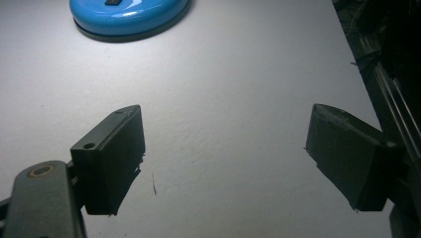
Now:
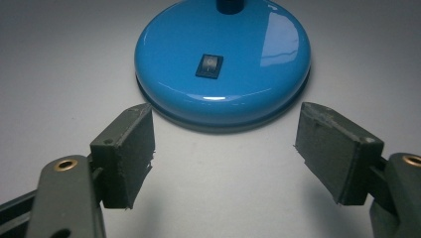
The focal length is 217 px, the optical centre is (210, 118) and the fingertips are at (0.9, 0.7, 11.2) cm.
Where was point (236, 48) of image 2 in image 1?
out of view
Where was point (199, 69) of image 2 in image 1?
[108, 0]
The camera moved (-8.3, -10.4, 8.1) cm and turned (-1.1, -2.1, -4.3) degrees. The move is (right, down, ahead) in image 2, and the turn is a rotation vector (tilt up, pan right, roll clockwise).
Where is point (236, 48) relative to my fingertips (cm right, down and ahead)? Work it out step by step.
Same point in image 1: out of view, so can't triangulate
Depth by eye ≈ 16.0 cm
Right of the camera ≈ 2.0 cm
Down from the camera ≈ -5.3 cm
Offset = (right, down, depth) − fingertips = (2.0, -5.3, 16.0) − (0.9, 0.7, 11.2) = (1.1, -6.0, 4.8) cm
Between the fingers? no
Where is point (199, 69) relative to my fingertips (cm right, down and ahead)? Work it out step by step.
Same point in image 1: (108, 0)
Lens distortion: small
Corrected for the turn = (108, 0) rotated by (1.1, 2.1, 4.3) degrees = (126, -11)
Parallax in y = -11 − 69 = -80 px
Pixels from centre = -11 − 118 = -129 px
Depth = (focal length × move down − pixels from centre × move ahead) / parallax = (217 × (-10.4) − (-129) × 8.1) / (-80) = (-2256.8 − (-1044.9)) / (-80) = -1211.9 / (-80) = 15.1 cm
Right of the camera = (x − centre x) × depth / focal length = (199 − 210) × 15.1 / 217 = -0.8 cm
Down from the camera = (y − centre y) × depth / focal length = (69 − 118) × 15.1 / 217 = -3.4 cm
Offset = (right, down, depth) − fingertips = (-0.8, -3.4, 15.1) − (0.9, 0.7, 11.2) = (-1.7, -4.1, 3.9) cm
Between the fingers? no
